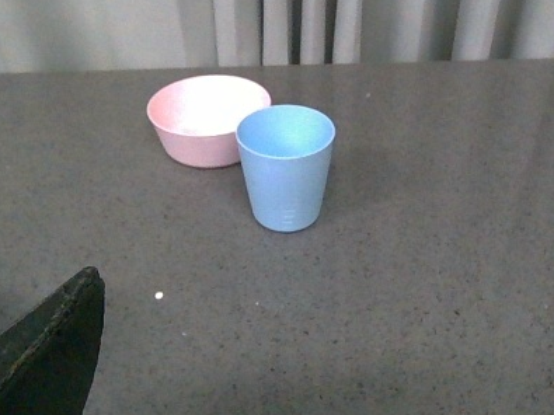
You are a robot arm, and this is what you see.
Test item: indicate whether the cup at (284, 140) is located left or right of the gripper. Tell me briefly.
Left, no doubt.

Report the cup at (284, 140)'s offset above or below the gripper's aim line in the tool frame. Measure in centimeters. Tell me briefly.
Move the gripper 15.4 centimetres down.

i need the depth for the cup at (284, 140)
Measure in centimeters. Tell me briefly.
I'd say 46.8 centimetres.

